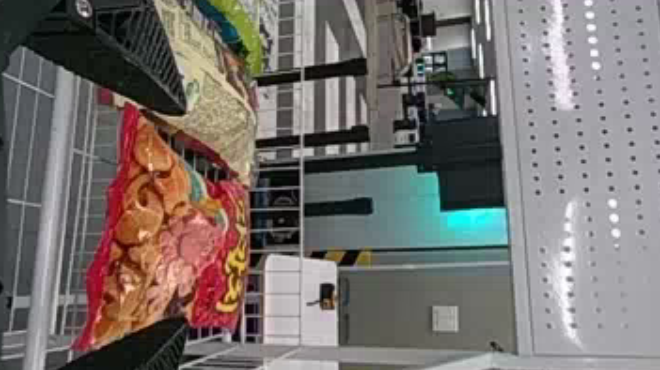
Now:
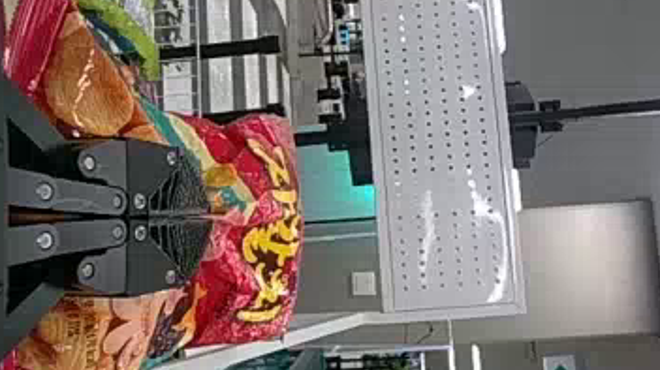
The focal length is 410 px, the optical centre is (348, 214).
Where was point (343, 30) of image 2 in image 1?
[419, 64]
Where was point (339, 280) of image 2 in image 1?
[421, 314]
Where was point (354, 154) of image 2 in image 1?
[443, 177]
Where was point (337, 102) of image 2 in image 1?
[413, 132]
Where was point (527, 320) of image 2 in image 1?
out of view
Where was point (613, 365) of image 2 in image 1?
out of view
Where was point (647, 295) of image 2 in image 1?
out of view
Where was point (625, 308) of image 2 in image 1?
out of view
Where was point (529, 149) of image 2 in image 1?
hidden
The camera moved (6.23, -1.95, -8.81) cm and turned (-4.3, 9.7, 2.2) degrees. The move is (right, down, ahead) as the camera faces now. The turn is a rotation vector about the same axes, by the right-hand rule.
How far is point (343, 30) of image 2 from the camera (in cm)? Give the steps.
In image 1: (419, 64)
Lens distortion: small
Without the rotation = (419, 64) rotated by (4.3, -9.7, -2.2) degrees = (343, 29)
Disparity in y = 29 − 30 = -1 px, too small to triangulate
Depth ≈ 868.1 cm
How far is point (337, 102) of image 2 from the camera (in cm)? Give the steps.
In image 1: (413, 132)
Lens distortion: small
Without the rotation = (413, 132) rotated by (4.3, -9.7, -2.2) degrees = (340, 99)
Disparity in x = 340 − 337 = 3 px, too small to triangulate
Depth ≈ 904.7 cm
